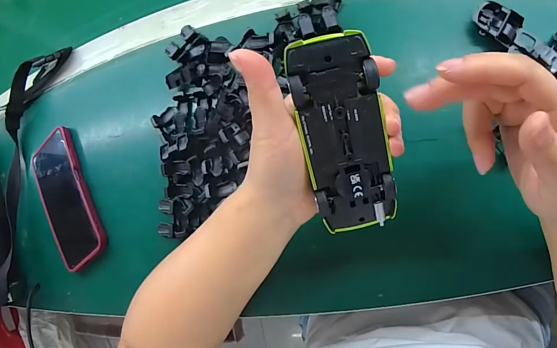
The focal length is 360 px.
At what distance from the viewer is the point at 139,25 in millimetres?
377

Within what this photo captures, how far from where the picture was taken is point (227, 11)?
0.34 m

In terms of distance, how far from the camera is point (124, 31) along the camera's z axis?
0.38 m

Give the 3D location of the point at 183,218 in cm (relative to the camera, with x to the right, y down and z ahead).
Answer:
(-9.4, 4.2, 34.0)

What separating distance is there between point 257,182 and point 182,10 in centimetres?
25.0

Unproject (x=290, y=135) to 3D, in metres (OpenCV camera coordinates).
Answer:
(0.007, -0.022, 0.208)

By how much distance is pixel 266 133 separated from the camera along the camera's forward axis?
8.13 inches

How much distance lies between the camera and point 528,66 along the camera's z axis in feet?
0.43

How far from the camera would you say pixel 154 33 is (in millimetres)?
366

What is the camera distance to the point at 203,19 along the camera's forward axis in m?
0.35

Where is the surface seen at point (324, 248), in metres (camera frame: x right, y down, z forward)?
(0.040, 0.066, 0.306)

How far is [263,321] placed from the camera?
1.06 m

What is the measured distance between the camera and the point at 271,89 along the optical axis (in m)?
0.19

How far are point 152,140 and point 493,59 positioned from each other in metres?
0.32
